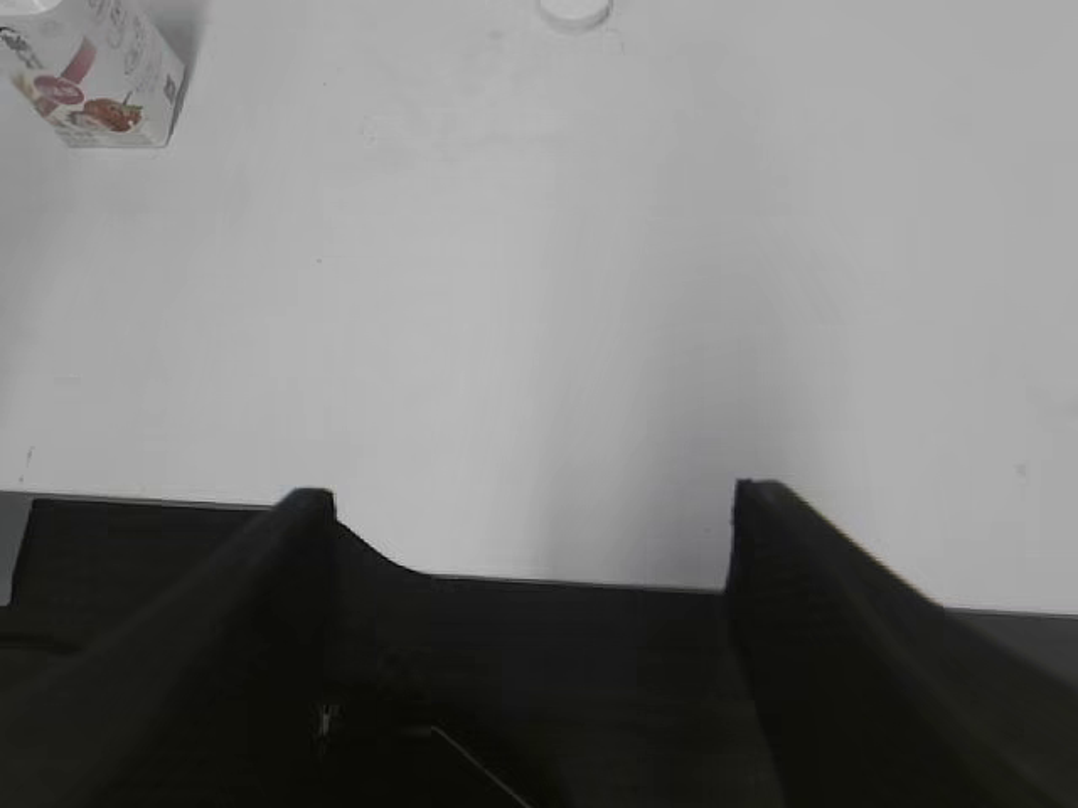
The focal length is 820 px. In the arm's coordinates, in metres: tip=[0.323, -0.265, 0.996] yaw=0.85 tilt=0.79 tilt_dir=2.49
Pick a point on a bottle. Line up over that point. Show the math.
Bottle: pixel (93, 76)
Spot straight below the gripper: (568, 631)
Error right in the picture ≈ -0.200 m
Error up in the picture ≈ 0.233 m
Picture right, in the arm's axes = (cos(yaw), sin(yaw)) = (cos(0.85), sin(0.85)) = (0.660, 0.751)
Picture up, in the arm's axes = (-sin(yaw), cos(yaw)) = (-0.751, 0.660)
Move = error right × picture right + error up × picture up = -0.200 × (0.660, 0.751) + 0.233 × (-0.751, 0.660) = (-0.307, 0.004) m
Target = tip + move = (0.323, -0.265) + (-0.307, 0.004) = (0.016, -0.261) m
Distance to move = √((-0.307)² + 0.004²) = 0.307 m
Lined up before the move (within 0.02 m)? 0.307 ≥ 0.02, so no
